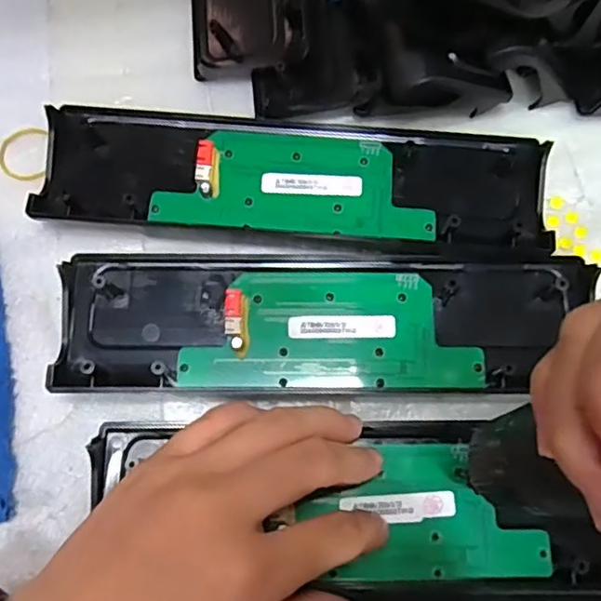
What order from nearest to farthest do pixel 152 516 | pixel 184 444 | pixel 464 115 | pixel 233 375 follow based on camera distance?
pixel 152 516, pixel 184 444, pixel 233 375, pixel 464 115

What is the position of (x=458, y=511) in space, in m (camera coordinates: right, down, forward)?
(0.068, 0.090, 0.260)

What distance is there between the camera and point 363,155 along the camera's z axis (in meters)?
0.305

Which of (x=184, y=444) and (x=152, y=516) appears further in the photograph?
(x=184, y=444)

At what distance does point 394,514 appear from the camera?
258mm

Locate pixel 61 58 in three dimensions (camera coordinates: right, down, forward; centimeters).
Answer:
(-12.9, -13.2, 32.9)

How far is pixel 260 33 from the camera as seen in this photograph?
1.062 ft

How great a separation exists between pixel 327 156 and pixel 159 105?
95 mm

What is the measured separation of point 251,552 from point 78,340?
0.144 metres

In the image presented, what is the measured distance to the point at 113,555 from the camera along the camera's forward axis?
0.644ft

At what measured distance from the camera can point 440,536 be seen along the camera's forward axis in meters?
0.257

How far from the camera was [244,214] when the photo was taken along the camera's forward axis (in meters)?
0.294

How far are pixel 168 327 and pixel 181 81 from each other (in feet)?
0.443

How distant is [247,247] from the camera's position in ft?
0.988

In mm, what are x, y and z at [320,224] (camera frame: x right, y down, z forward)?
(10, -37, 294)

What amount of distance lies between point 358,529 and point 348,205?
0.152 m

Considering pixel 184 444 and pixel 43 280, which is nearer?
pixel 184 444

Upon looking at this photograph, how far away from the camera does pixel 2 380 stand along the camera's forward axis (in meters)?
0.279

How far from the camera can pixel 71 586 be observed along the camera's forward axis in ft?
0.645

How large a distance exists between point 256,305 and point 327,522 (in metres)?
0.108

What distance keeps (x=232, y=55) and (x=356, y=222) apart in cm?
11.6

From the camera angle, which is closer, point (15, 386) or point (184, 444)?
point (184, 444)

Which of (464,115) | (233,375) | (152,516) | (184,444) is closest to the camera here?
(152,516)
